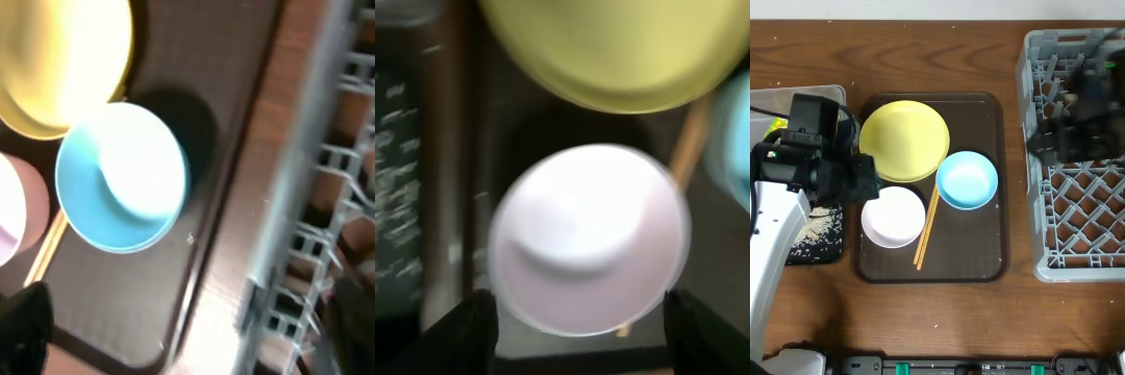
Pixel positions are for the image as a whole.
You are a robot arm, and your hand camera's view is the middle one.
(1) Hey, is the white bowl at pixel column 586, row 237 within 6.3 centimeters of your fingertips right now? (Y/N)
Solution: N
